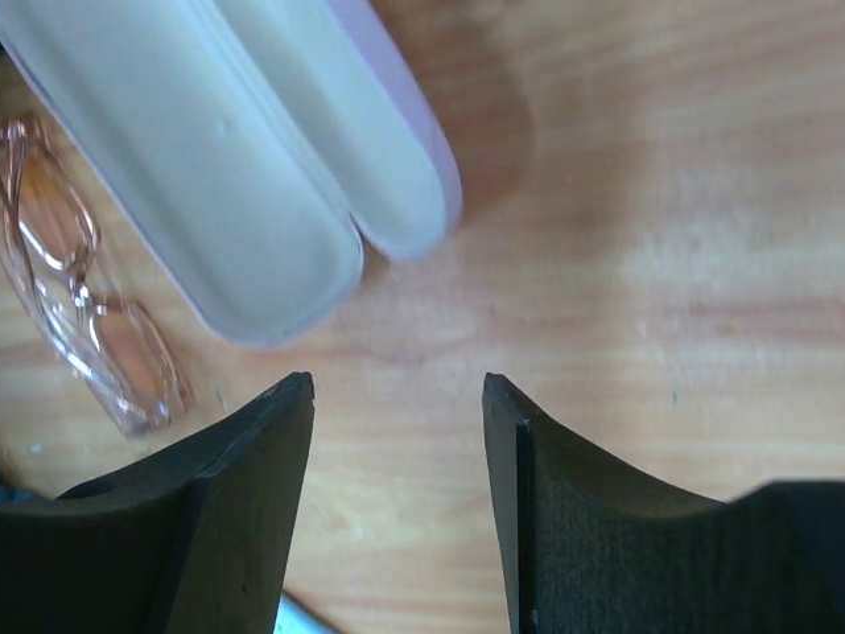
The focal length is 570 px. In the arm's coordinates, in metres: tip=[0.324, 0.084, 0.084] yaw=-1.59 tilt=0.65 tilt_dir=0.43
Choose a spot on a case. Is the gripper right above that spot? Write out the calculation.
Case: pixel (239, 106)
Spot straight below the gripper: (458, 319)
Gap right in the image: about -0.074 m
Gap up in the image: about 0.074 m
Image right, in the arm's axes = (cos(yaw), sin(yaw)) = (cos(-1.59), sin(-1.59)) = (-0.019, -1.000)
Image up, in the arm's axes = (-sin(yaw), cos(yaw)) = (1.000, -0.019)
Move = gap right * image right + gap up * image up = -0.074 * (-0.019, -1.000) + 0.074 * (1.000, -0.019) = (0.075, 0.073) m
Goal = tip + move = (0.324, 0.084) + (0.075, 0.073) = (0.399, 0.157) m
Length of the move = sqrt(0.075^2 + 0.073^2) = 0.105 m
Lined up (within 0.02 m)? 0.105 >= 0.02, so no
